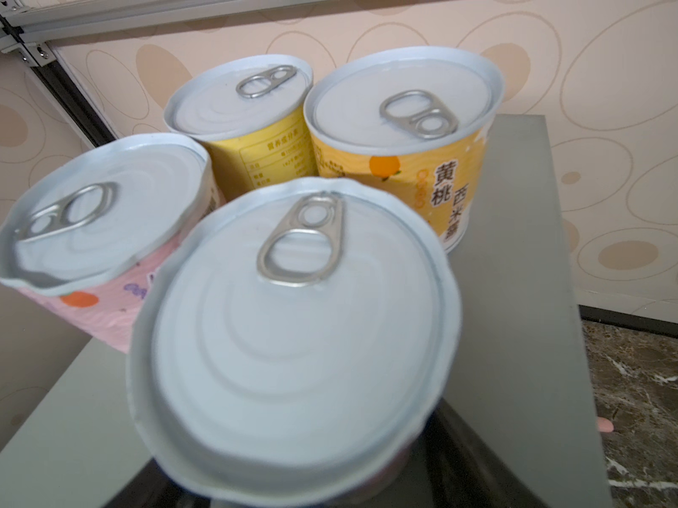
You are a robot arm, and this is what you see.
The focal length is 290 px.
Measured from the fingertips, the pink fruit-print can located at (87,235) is 95 mm away.
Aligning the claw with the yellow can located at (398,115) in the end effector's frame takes 30 mm to the right and 82 mm up.
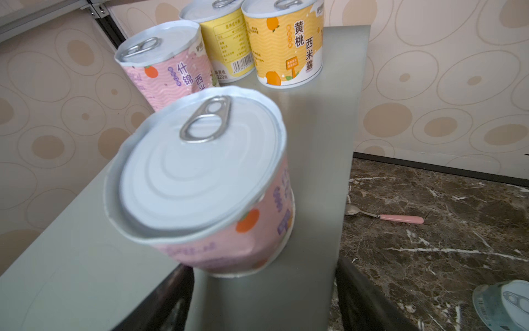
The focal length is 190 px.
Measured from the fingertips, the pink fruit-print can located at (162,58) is 154 mm away.
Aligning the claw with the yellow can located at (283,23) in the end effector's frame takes 18 mm to the right and 115 mm up.
